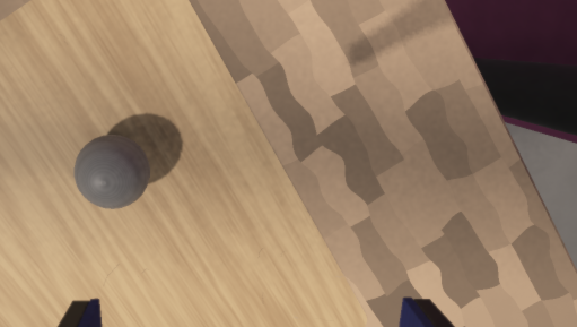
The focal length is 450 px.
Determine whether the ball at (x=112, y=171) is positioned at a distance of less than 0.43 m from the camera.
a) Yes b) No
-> a
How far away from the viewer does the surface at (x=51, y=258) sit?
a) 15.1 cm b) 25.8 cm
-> b
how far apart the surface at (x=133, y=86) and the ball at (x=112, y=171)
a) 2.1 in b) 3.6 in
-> a
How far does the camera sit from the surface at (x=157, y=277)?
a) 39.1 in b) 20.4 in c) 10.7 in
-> c
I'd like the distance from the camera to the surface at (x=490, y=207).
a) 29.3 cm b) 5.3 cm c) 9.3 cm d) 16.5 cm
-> a
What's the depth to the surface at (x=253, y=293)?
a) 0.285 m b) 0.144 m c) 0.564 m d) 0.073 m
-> a
